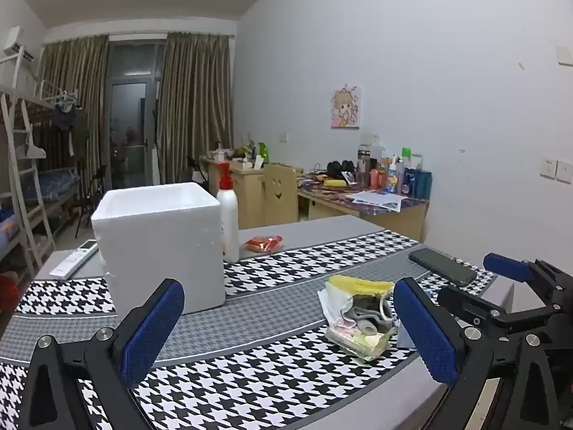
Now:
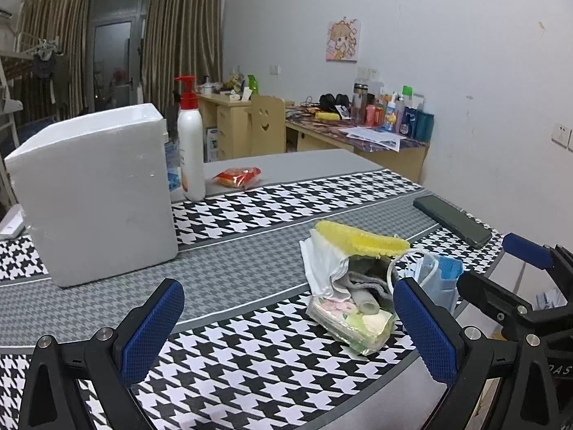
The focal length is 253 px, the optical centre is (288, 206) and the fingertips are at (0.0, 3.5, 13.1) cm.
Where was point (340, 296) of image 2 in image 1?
[348, 324]
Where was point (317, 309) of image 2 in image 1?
[333, 332]
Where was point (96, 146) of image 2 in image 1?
[170, 220]
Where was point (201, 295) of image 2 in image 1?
[247, 329]
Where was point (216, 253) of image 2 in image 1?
[254, 301]
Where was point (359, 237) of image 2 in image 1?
[360, 283]
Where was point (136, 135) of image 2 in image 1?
[203, 214]
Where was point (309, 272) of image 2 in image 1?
[325, 311]
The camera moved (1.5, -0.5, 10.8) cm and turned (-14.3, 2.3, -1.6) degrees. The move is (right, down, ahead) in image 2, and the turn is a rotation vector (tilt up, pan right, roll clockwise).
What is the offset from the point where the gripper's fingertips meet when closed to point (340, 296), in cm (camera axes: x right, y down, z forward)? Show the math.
Same point in image 1: (348, 324)
Lens distortion: too large to triangulate
Depth ≈ 21.6 cm
Right of the camera ≈ 4.8 cm
Down from the camera ≈ 8.3 cm
From the fingertips = (right, down, depth) − fingertips = (4.8, 8.3, 21.6) − (0.0, 3.5, 13.1) = (4.8, 4.8, 8.5) cm
Between the fingers? no
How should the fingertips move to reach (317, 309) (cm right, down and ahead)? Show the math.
Same point in image 1: (333, 332)
Lens distortion: too large to triangulate
Depth ≈ 20.1 cm
Right of the camera ≈ 2.5 cm
Down from the camera ≈ 8.8 cm
From the fingertips = (right, down, depth) − fingertips = (2.5, 8.8, 20.1) − (0.0, 3.5, 13.1) = (2.5, 5.3, 7.0) cm
Between the fingers? no
